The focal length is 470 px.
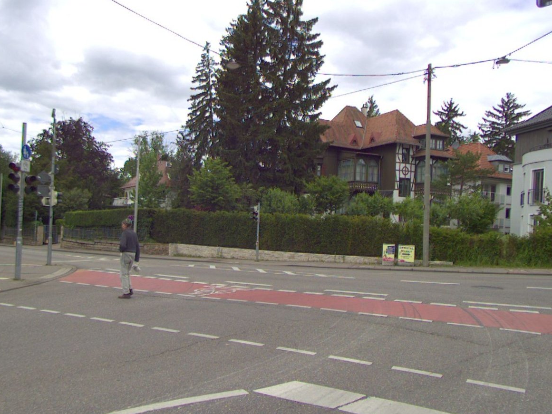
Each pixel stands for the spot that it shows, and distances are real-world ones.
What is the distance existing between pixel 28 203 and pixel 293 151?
2908 cm

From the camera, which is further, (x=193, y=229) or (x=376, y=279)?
(x=193, y=229)

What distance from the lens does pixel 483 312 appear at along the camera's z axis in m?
8.69

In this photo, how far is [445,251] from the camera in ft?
86.5

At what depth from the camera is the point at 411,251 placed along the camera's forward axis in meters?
26.6

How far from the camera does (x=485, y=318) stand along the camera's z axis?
26.7 ft

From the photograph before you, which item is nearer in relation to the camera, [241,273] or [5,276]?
[5,276]

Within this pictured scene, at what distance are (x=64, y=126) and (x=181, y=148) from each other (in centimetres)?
2437

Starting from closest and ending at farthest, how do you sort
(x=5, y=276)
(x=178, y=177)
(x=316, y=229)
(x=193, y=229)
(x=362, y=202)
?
(x=5, y=276)
(x=316, y=229)
(x=193, y=229)
(x=362, y=202)
(x=178, y=177)

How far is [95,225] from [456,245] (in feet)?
88.3

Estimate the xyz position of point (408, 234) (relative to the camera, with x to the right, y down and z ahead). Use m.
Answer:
(7.17, 1.45, 26.95)

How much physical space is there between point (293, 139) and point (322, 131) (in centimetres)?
1482

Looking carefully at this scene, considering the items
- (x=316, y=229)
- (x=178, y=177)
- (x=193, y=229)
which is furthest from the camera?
(x=178, y=177)

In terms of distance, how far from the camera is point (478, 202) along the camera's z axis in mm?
38207

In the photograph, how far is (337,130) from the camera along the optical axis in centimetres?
5772

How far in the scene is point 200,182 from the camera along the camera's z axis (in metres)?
34.2

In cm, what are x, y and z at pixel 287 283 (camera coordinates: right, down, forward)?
(29, 192, 1228)

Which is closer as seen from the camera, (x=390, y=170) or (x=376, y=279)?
(x=376, y=279)

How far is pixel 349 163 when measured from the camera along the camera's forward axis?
54.2 meters

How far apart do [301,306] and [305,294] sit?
160 centimetres

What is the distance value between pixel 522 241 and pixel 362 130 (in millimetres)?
35556

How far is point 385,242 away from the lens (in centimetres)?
2589

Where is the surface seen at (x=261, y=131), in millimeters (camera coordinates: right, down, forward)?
(-1312, -6165, 40468)
